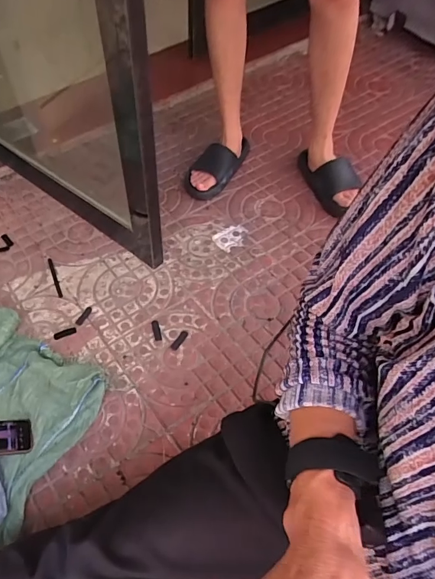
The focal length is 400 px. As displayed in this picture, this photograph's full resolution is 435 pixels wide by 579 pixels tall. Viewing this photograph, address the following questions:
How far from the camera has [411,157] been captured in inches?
8.56

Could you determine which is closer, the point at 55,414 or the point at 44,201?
the point at 55,414

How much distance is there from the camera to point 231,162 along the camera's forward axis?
1.414 metres

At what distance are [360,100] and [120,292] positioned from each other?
1322mm

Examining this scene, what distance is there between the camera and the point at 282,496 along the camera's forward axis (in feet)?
1.414

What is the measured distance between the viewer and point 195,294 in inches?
40.36

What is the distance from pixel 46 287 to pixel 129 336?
28.2 cm

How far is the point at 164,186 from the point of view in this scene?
51.56 inches

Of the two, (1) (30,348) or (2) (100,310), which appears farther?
(2) (100,310)

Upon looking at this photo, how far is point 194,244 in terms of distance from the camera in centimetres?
114.6

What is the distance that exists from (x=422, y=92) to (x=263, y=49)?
0.663 m

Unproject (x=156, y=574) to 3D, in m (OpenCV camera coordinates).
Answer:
(-0.072, 0.333, 0.423)

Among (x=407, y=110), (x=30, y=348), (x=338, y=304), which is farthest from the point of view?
(x=407, y=110)

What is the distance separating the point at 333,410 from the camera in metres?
0.305

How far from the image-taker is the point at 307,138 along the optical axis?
1.551 m

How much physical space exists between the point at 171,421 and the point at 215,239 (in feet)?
1.821

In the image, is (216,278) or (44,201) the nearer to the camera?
(216,278)

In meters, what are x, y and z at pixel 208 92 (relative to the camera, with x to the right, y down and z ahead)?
(-0.055, -0.770, 1.688)

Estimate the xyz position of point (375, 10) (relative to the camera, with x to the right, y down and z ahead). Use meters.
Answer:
(0.703, -1.291, 2.162)

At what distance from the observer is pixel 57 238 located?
44.40 inches

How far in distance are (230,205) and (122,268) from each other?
0.400 meters

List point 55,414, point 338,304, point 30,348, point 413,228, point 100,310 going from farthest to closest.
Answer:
point 100,310 > point 30,348 > point 55,414 > point 338,304 > point 413,228

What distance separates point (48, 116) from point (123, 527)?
1387 millimetres
